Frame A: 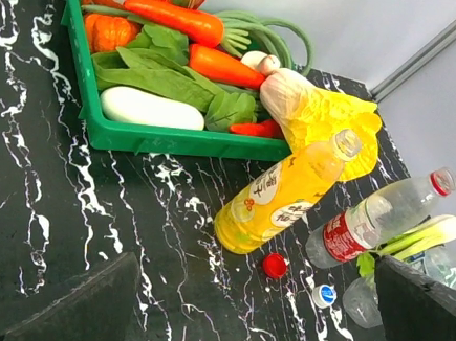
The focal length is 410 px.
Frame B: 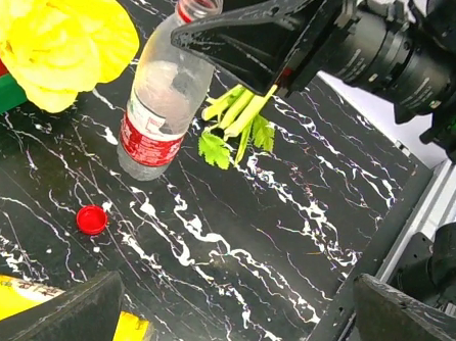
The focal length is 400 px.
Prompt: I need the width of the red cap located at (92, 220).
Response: About 3 cm across.

